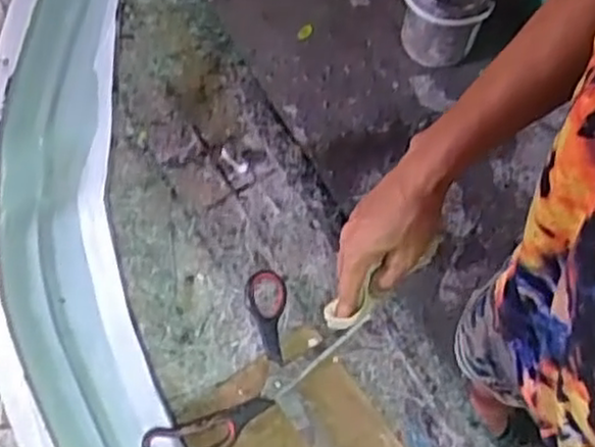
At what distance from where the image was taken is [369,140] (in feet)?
5.502

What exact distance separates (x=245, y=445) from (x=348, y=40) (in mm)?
1296

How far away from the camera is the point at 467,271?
1550mm

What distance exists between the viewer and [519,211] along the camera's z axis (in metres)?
1.607

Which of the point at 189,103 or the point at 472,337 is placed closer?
the point at 189,103

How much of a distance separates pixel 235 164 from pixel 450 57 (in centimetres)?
105.1

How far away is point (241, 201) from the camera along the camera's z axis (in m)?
0.780

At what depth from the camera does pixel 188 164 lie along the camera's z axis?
0.788 m

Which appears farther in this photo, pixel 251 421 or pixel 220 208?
pixel 220 208

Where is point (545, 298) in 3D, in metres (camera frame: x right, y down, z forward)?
(0.196, 0.059, 0.600)

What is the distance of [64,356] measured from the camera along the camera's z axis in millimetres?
708

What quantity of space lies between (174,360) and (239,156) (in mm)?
218

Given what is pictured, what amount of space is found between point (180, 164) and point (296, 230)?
0.138 metres

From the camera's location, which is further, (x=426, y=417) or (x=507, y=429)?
(x=507, y=429)

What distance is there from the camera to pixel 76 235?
2.441 feet

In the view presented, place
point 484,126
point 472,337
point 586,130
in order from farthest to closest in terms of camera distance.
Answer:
point 472,337
point 484,126
point 586,130

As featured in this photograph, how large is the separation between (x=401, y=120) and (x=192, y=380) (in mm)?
1095

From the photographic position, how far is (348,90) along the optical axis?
1.736 metres

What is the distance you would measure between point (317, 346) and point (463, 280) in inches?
34.69

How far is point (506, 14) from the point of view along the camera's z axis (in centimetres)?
174.2

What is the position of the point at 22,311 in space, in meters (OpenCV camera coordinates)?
(-0.256, 0.082, 0.717)

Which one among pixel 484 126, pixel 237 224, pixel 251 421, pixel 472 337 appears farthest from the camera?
pixel 472 337

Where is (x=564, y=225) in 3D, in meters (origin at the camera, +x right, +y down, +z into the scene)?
(0.183, 0.001, 0.520)
